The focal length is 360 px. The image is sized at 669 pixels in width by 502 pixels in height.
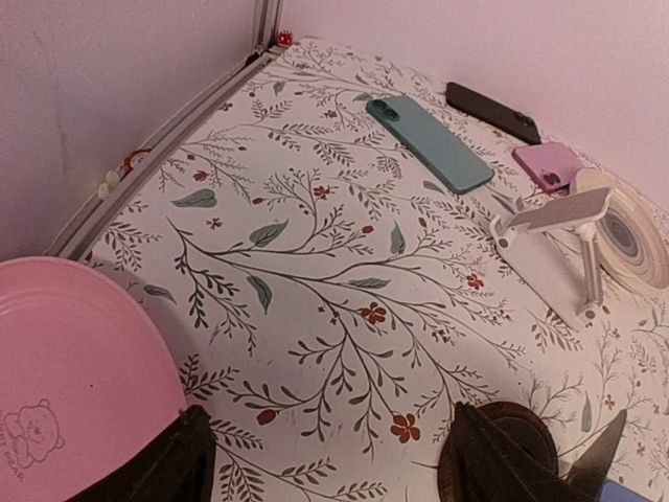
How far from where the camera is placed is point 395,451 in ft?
0.581

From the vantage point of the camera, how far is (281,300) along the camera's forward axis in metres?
0.219

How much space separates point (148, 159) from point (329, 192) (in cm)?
17.1

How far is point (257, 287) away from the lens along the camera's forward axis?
0.220m

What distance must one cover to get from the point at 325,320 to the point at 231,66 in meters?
0.395

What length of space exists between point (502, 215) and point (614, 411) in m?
0.210

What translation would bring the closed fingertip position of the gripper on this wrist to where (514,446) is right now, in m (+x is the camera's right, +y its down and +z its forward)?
(0.043, -0.005, -0.027)

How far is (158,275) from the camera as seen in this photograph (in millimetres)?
209

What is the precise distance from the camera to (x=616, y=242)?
0.327 m

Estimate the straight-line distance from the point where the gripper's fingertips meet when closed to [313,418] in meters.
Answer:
0.097

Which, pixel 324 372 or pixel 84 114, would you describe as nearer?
pixel 324 372

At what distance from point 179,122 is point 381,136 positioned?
21.9 centimetres

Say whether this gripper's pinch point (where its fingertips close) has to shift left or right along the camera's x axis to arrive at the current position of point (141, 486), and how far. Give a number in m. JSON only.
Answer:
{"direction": "left", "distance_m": 0.039}

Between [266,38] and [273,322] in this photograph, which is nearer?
[273,322]

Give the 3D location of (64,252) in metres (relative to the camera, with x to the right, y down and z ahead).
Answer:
(-0.209, 0.005, 0.226)

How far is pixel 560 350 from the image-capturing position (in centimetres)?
23.7

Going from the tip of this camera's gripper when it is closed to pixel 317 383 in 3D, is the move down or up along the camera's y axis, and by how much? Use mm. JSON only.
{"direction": "down", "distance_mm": 26}

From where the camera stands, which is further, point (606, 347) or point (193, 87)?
point (193, 87)

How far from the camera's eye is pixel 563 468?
0.591ft

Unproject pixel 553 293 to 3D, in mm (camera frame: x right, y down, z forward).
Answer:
(193, 41, 266)

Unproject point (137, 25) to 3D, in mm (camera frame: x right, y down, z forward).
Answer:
(-172, -195, 242)

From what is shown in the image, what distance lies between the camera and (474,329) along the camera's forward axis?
0.234 metres

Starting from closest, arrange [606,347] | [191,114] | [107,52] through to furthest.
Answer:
[107,52] < [606,347] < [191,114]

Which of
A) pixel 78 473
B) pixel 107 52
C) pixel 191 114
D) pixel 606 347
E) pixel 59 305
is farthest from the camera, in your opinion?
pixel 191 114

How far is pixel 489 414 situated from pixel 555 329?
0.360ft

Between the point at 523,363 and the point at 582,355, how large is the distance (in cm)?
7.3

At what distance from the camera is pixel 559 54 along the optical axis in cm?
37.3
